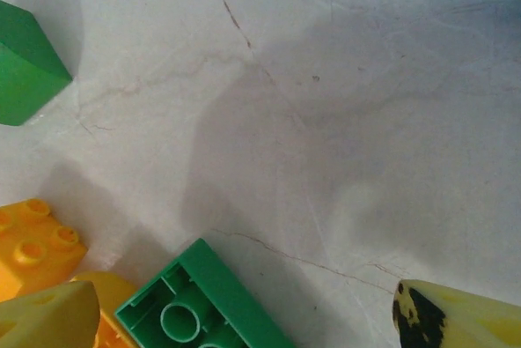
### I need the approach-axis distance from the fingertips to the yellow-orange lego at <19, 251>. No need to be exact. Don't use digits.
Two centimetres.

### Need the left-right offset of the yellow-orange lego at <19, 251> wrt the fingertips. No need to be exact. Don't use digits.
Seven centimetres to the left.

